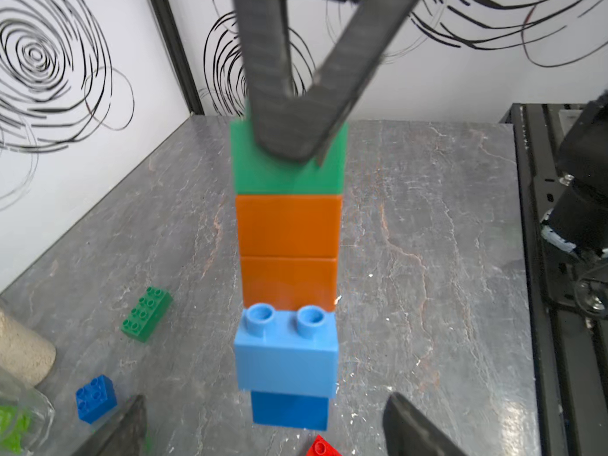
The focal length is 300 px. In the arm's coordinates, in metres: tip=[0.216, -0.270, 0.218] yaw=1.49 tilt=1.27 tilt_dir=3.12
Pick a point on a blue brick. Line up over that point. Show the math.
Blue brick: at (285, 343)
Where the gripper would land: (263, 406)
Error right in the picture ≈ 0.011 m
Error up in the picture ≈ 0.010 m
Picture right, in the arm's axes = (cos(yaw), sin(yaw)) = (cos(1.49), sin(1.49)) = (0.081, 0.997)
Picture up, in the arm's axes = (-sin(yaw), cos(yaw)) = (-0.997, 0.081)
Move = error right × picture right + error up × picture up = 0.011 × (0.081, 0.997) + 0.010 × (-0.997, 0.081) = (-0.009, 0.012) m
New position = tip + move = (0.216, -0.270) + (-0.009, 0.012) = (0.207, -0.258) m
Length of the move = √((-0.009)² + 0.012²) = 0.015 m
Lined up already (within 0.02 m)? 0.015 < 0.02, so yes
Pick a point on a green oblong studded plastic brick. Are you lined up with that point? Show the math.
Green oblong studded plastic brick: at (147, 312)
Where the gripper would land: (263, 406)
Error right in the picture ≈ -0.188 m
Error up in the picture ≈ 0.176 m
Picture right, in the arm's axes = (cos(yaw), sin(yaw)) = (cos(1.49), sin(1.49)) = (0.081, 0.997)
Picture up, in the arm's axes = (-sin(yaw), cos(yaw)) = (-0.997, 0.081)
Move = error right × picture right + error up × picture up = -0.188 × (0.081, 0.997) + 0.176 × (-0.997, 0.081) = (-0.191, -0.173) m
New position = tip + move = (0.216, -0.270) + (-0.191, -0.173) = (0.025, -0.443) m
Length of the move = √((-0.191)² + (-0.173)²) = 0.258 m
Lined up (within 0.02 m)? 0.258 ≥ 0.02, so no
